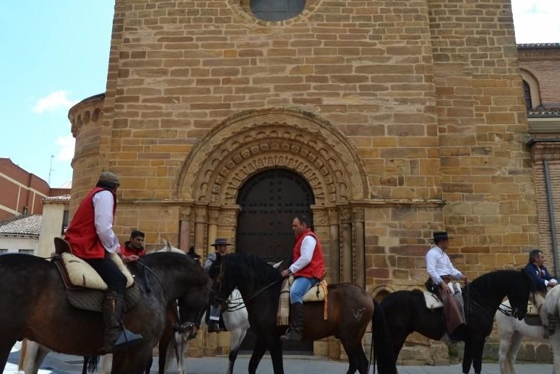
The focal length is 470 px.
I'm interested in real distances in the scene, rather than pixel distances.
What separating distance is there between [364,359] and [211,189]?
5434mm

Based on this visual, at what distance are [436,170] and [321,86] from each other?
2987 millimetres

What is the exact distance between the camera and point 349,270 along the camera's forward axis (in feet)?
30.9

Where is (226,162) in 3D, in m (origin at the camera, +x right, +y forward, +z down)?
(-1.15, 10.12, -0.51)

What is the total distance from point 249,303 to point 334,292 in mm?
1069

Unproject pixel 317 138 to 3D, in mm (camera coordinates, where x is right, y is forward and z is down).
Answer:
(791, 9870, -1018)

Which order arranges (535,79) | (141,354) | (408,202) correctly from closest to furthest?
(141,354) → (408,202) → (535,79)

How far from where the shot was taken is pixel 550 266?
10385 millimetres

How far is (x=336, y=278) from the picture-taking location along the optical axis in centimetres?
963

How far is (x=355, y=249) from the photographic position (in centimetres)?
940

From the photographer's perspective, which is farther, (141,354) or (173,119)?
(173,119)

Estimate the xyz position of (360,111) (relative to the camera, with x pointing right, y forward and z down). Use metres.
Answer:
(1.71, 9.96, -1.58)

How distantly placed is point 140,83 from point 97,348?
24.2 ft

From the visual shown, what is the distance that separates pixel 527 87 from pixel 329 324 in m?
18.6

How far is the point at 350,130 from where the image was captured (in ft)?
32.4

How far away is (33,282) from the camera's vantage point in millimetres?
3805

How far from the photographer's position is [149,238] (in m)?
9.63

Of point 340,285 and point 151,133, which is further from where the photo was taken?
point 151,133

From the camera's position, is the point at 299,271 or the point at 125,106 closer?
the point at 299,271

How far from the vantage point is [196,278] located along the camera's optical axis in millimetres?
5026

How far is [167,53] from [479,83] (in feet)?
23.6

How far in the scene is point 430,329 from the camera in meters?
6.31

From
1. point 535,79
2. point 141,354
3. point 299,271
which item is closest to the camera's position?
point 141,354
